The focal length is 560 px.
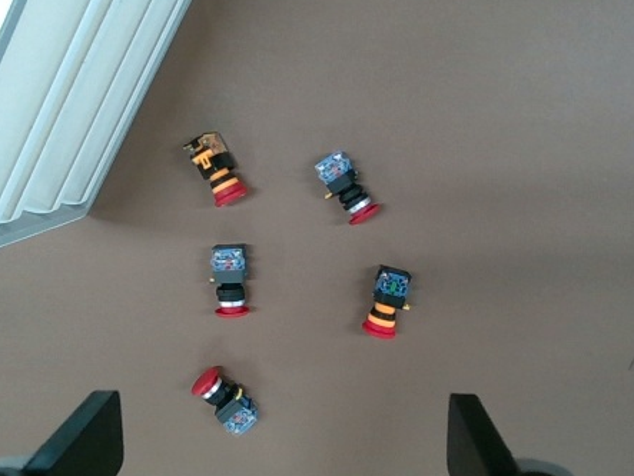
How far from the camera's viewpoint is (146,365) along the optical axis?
65.5 cm

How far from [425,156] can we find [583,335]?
280 mm

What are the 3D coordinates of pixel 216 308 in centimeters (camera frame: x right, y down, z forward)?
(-11.5, 8.0, 64.1)

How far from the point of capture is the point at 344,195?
23.26 inches

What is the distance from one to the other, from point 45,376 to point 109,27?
42.2cm

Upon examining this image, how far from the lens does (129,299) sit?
640 millimetres

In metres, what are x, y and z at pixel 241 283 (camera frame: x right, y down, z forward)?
(-0.083, 0.050, 0.613)

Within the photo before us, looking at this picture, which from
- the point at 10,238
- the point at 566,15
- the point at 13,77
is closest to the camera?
the point at 13,77

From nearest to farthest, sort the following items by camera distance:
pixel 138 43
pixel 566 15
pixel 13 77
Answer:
pixel 13 77, pixel 138 43, pixel 566 15

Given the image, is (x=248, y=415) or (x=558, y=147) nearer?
(x=558, y=147)

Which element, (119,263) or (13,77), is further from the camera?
(119,263)

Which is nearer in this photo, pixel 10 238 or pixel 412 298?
pixel 10 238

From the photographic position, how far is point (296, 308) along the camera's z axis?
640 millimetres

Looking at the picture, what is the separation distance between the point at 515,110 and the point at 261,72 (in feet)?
0.915

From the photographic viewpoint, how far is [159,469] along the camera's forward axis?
682mm

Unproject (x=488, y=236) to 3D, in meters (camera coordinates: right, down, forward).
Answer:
(0.193, -0.002, 0.622)

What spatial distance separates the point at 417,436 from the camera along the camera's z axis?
0.670 metres

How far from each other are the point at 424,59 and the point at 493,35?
3.03 inches

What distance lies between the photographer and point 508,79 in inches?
23.17

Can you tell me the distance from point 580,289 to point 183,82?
50.1 cm

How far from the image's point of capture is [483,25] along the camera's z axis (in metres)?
0.578

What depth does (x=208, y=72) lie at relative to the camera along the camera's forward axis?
58.9cm

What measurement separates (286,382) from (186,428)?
0.134 meters
